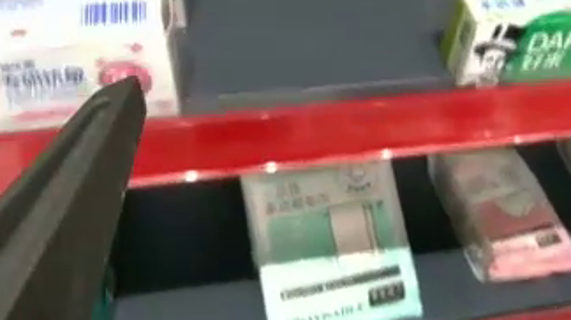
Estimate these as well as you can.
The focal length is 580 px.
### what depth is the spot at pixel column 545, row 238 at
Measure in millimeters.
702mm.

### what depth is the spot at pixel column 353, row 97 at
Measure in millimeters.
343mm.

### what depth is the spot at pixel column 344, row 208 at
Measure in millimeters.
663mm.

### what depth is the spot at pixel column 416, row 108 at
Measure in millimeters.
344mm.

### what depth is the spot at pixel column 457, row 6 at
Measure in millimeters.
332mm.

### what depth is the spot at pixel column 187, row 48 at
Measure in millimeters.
365mm.

